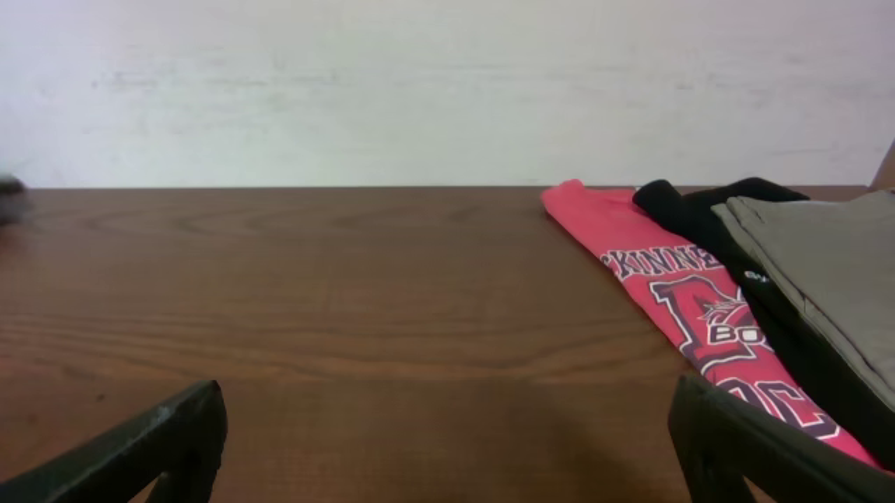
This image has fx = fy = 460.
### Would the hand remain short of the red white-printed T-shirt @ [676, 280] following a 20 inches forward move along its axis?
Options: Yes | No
No

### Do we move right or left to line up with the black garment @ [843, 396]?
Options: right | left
right

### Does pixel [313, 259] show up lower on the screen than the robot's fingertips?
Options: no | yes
no

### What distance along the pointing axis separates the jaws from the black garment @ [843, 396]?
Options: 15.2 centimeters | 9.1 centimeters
15.2 centimeters

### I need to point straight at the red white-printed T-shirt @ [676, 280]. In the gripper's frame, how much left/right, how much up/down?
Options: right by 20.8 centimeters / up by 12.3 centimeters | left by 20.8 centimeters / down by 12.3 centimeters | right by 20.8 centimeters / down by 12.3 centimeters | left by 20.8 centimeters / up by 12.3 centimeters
right by 20.8 centimeters / down by 12.3 centimeters

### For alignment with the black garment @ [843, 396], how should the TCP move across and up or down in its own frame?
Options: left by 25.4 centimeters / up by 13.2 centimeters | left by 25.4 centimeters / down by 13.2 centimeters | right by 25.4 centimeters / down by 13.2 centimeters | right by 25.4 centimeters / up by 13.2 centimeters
right by 25.4 centimeters / down by 13.2 centimeters

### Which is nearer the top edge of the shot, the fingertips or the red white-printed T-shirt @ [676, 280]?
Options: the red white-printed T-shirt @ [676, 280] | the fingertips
the red white-printed T-shirt @ [676, 280]

